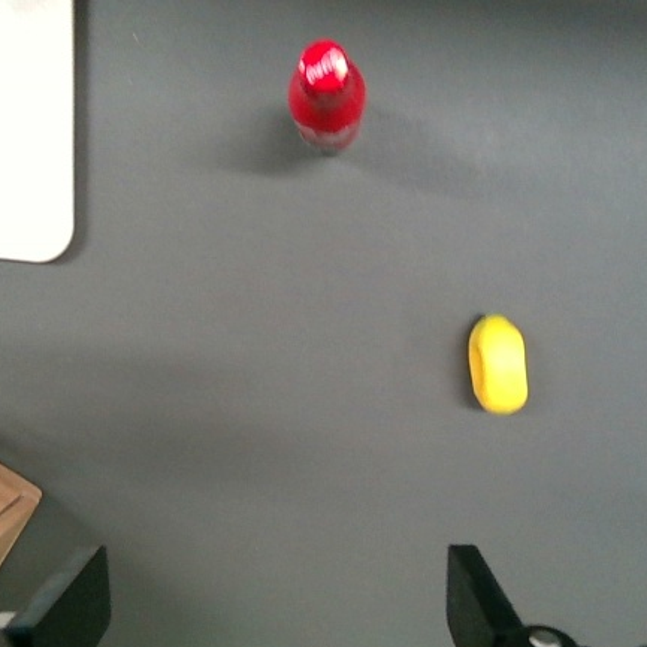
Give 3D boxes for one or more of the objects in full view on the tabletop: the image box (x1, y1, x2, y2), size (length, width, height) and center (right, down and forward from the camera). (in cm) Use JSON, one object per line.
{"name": "red bottle", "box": [288, 39, 366, 152], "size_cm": [4.3, 4.3, 18.3], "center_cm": [0.3, -14.2, 40.3]}
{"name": "yellow computer mouse", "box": [469, 314, 527, 414], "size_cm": [8.2, 4.3, 4.6], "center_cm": [14.7, 3.3, 50.3]}

